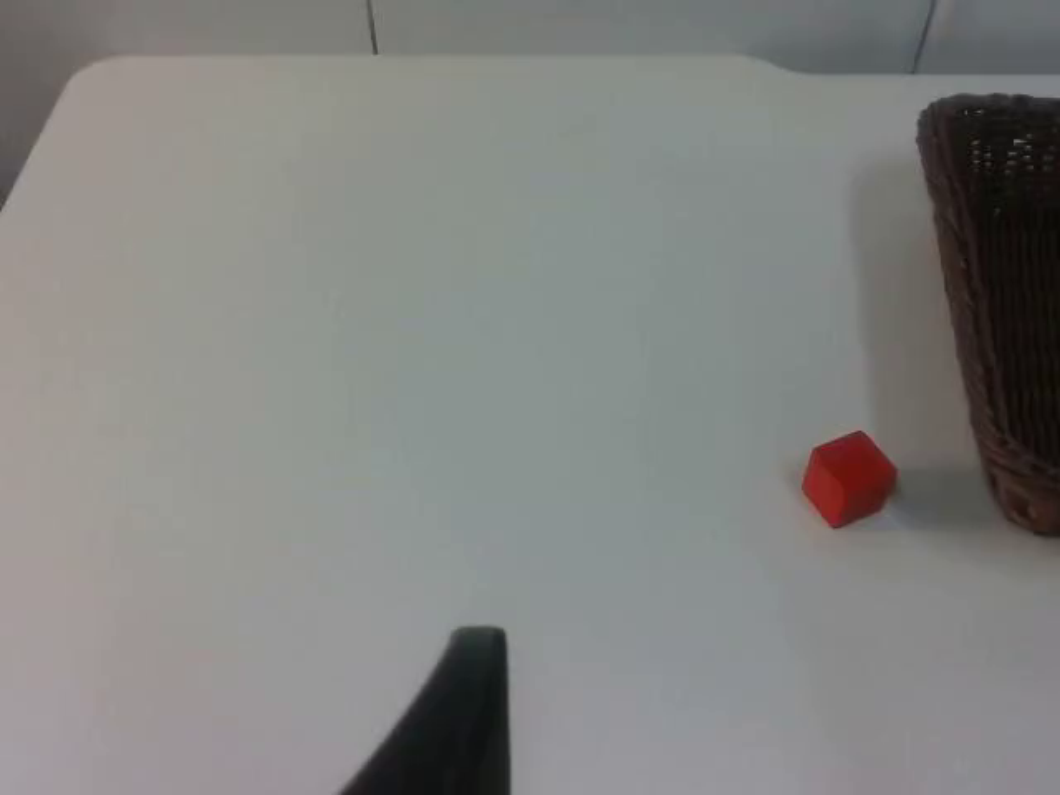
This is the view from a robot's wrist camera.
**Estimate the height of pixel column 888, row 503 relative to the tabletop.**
0 millimeters.

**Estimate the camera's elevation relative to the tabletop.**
395 millimeters.

